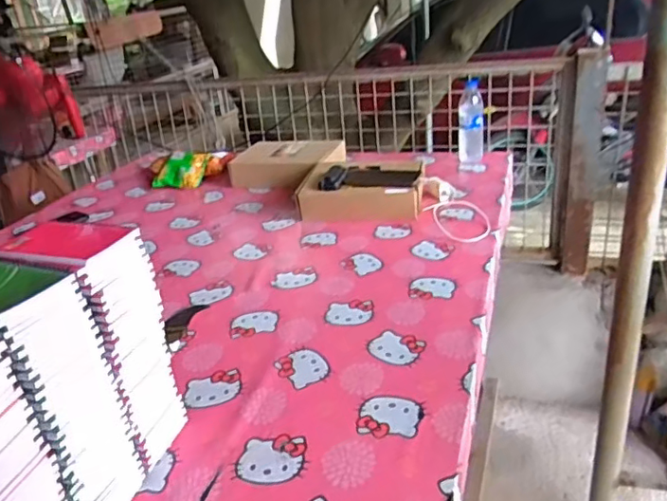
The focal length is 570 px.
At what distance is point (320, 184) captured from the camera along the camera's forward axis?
130.4cm

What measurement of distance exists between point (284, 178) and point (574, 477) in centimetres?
124.2

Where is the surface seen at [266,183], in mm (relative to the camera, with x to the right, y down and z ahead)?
(-189, -189, 1609)

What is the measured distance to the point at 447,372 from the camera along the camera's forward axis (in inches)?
31.28

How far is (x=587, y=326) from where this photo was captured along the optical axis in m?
1.826

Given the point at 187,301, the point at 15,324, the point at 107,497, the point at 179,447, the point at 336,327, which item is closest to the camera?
the point at 15,324

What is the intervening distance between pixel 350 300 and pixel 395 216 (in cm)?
35.4

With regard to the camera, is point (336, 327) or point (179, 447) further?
point (336, 327)

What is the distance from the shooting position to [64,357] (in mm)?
539

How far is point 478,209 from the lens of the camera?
1247mm

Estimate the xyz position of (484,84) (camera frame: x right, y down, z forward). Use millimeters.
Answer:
(445, -486, 1675)

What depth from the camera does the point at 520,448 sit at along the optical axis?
1797 mm

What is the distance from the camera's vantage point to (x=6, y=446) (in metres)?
0.479

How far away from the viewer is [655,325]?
1709mm

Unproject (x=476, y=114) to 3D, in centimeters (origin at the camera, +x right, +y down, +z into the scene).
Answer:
(38.8, -37.0, 154.9)

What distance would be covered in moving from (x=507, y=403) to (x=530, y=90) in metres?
1.056

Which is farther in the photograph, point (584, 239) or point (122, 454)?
point (584, 239)

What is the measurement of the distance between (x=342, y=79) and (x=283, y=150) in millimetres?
365

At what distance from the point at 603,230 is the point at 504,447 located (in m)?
0.743

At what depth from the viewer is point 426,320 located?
0.912 metres

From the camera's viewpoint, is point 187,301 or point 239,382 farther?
point 187,301

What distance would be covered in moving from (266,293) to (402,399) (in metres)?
0.384

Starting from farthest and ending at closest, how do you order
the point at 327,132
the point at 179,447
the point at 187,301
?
the point at 327,132 → the point at 187,301 → the point at 179,447
